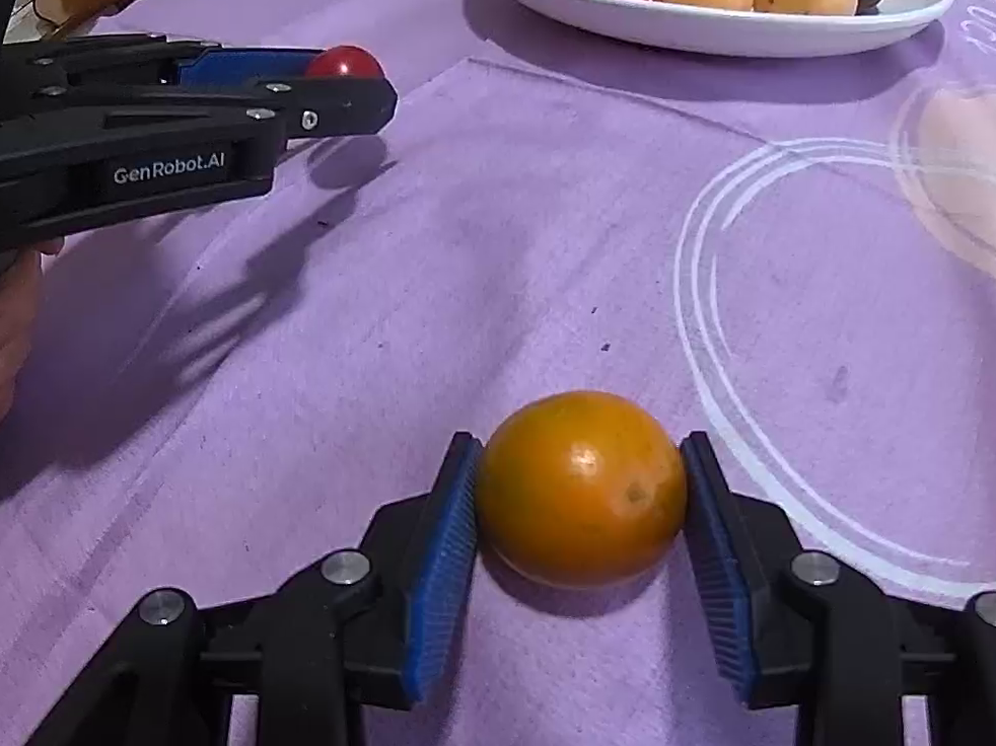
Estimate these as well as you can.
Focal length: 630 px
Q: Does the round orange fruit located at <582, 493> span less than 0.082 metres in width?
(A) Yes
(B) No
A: (A)
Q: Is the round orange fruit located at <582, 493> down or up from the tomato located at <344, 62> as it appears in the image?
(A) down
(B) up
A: (A)
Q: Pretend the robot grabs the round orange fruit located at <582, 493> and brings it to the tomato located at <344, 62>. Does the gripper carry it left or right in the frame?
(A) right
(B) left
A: (B)
